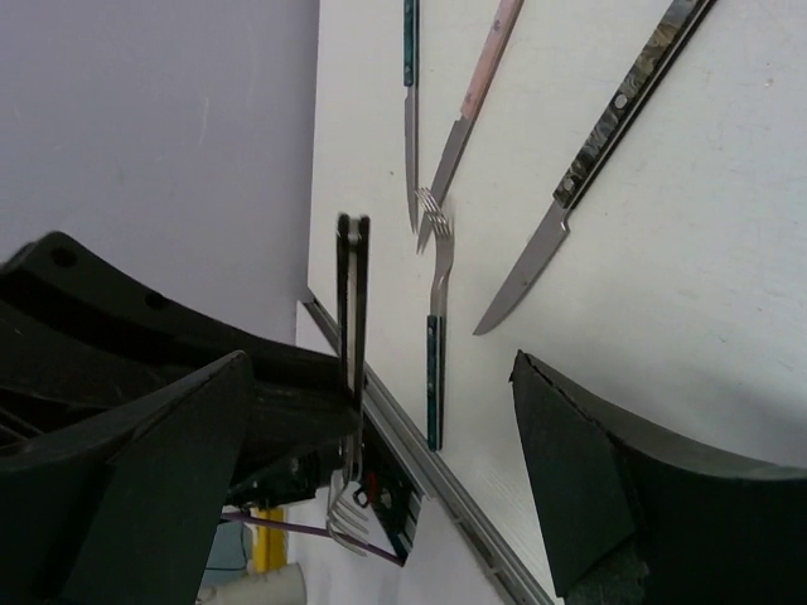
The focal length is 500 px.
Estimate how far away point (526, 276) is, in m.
0.30
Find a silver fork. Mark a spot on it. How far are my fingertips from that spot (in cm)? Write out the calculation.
Where the fingertips would meet: at (382, 365), depth ≈ 14.9 cm
Silver fork: at (444, 257), depth ≈ 38.1 cm
Forward = object depth - fingertip depth = 38.1 - 14.9 = 23.2 cm
Right of the fingertips ≈ 3.7 cm
Down from the fingertips ≈ -5.7 cm
Straight-line distance = sqrt(forward^2 + right^2 + down^2) = sqrt(23.2^2 + 3.7^2 + (-5.7)^2) = 24.2 cm
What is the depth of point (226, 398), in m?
0.12
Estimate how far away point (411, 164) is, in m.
0.41
